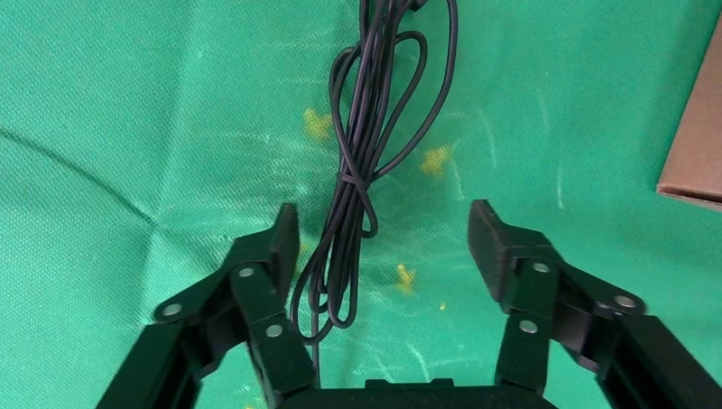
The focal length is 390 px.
lens-to-spot at [597, 89] distance: 0.189 m
the spot at [623, 64] depth estimate: 0.189 m
depth of the spot at [487, 32]: 0.171 m
the spot at [612, 39] depth value: 0.185 m
Distance (the spot at [623, 64], the spot at [487, 32]): 0.074 m
distance from camera to the spot at [332, 362]: 0.190 m
